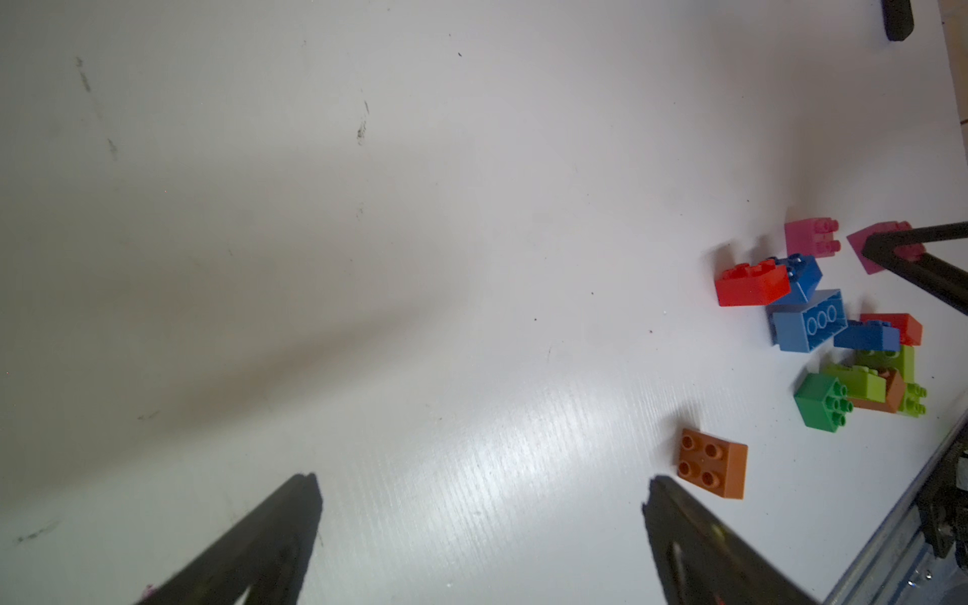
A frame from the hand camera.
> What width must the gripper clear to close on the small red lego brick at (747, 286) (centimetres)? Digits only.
3
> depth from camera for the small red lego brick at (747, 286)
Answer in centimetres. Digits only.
24
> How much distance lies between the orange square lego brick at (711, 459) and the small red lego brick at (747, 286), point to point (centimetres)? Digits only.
11
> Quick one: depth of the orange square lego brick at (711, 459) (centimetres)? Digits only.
22
